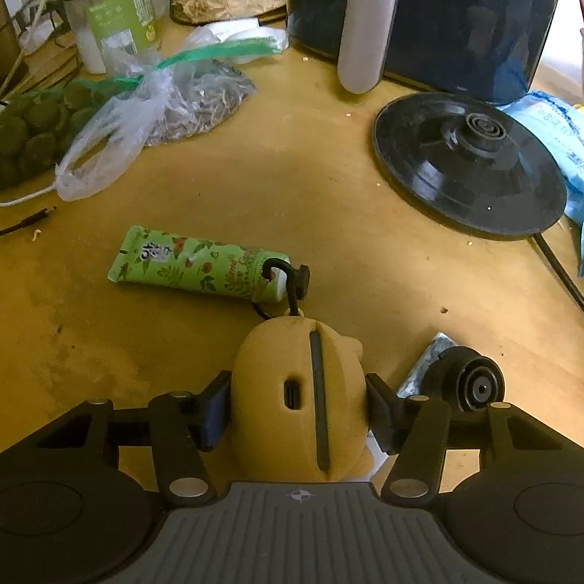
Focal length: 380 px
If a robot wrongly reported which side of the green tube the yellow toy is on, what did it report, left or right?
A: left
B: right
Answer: A
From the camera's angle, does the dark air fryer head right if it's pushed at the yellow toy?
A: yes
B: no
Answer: B
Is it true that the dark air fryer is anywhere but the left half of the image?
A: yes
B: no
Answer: A
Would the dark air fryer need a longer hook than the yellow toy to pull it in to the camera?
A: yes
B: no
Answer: A
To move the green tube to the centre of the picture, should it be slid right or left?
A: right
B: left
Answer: A
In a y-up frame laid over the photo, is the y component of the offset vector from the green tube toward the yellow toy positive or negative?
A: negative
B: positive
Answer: A
